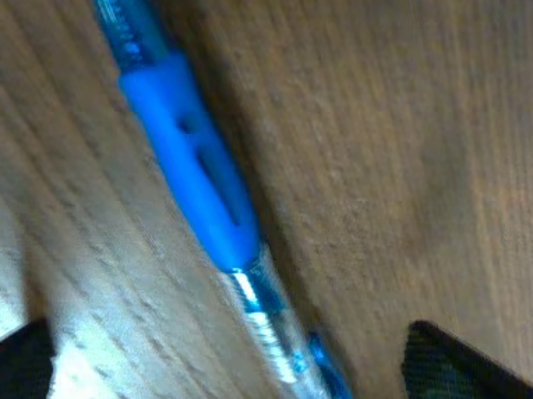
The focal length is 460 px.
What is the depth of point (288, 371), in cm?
10.4
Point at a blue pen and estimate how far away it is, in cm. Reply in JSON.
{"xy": [201, 175], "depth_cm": 7.7}
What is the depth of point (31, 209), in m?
0.086
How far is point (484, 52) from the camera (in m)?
0.091
